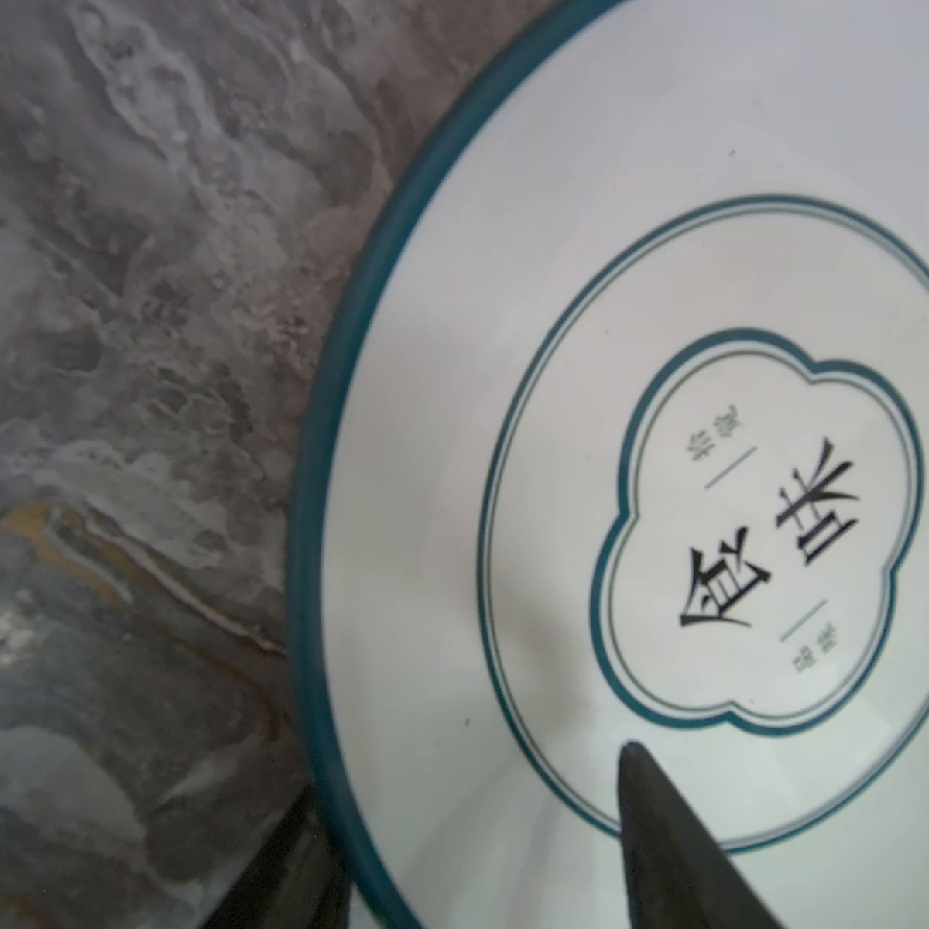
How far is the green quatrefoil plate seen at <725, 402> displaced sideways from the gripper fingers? 4.8 cm to the right
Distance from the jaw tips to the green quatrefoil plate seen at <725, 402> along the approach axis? 4.0 cm
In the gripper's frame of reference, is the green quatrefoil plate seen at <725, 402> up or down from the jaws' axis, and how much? 5.2 cm up
